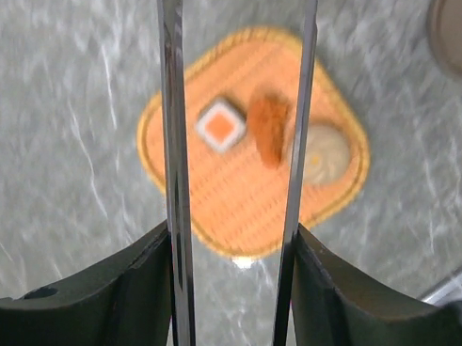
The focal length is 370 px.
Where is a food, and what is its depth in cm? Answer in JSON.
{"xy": [267, 110], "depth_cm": 33.6}
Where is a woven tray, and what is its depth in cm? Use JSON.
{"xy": [236, 195], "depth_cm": 38.9}
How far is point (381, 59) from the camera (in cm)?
35.4
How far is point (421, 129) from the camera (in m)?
0.366
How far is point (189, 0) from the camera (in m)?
0.356
